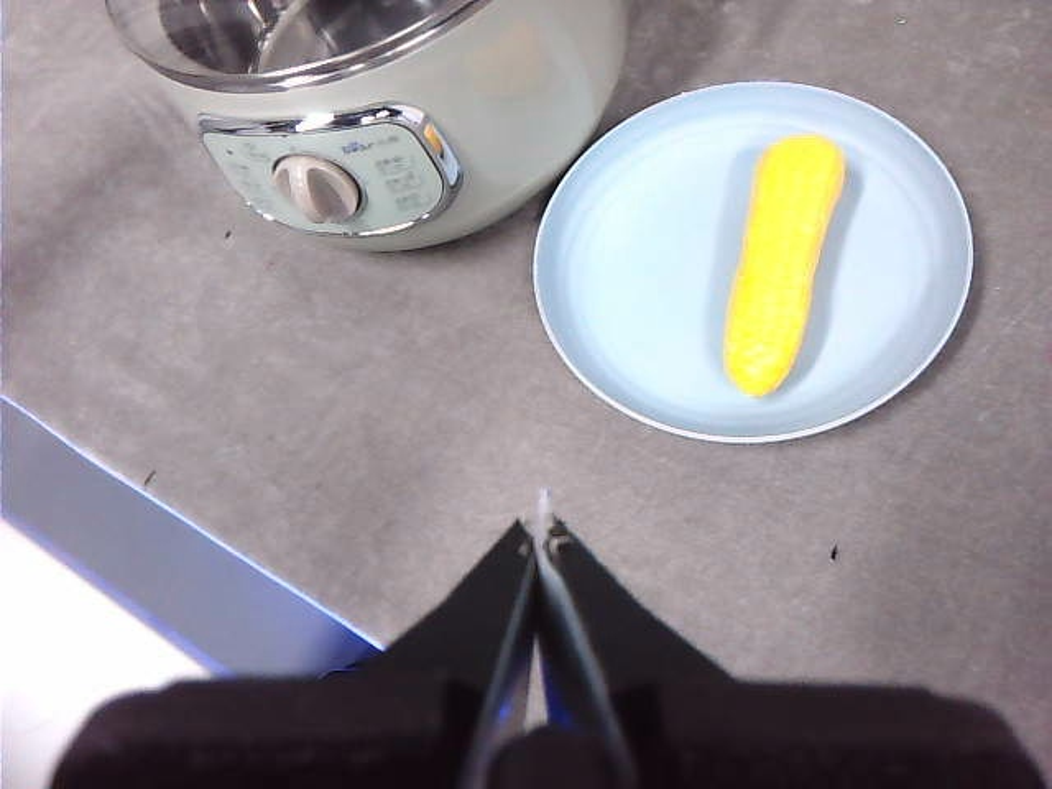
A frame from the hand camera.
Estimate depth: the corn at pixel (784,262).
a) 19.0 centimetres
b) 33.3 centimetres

b) 33.3 centimetres

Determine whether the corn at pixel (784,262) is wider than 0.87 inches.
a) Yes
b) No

a) Yes

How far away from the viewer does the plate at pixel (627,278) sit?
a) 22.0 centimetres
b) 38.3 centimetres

b) 38.3 centimetres

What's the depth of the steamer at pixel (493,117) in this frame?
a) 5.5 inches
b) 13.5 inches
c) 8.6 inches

b) 13.5 inches

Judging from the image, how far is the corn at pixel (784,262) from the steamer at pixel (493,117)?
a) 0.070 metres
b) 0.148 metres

b) 0.148 metres

